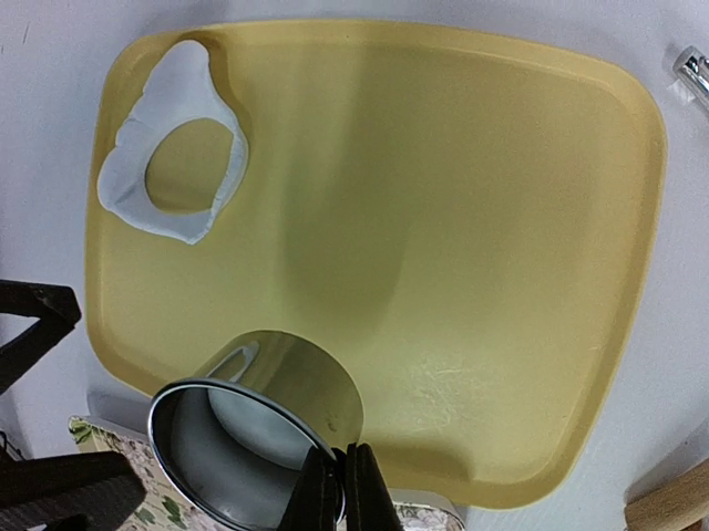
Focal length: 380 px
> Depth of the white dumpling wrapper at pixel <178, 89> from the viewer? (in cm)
17.5 cm
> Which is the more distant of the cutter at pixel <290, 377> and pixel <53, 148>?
Pixel <53, 148>
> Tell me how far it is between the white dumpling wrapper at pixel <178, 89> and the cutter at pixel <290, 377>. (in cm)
16.6 cm
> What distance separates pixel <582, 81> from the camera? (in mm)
134 mm
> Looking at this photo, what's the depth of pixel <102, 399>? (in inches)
9.8 in
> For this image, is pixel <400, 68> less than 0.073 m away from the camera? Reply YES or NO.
NO
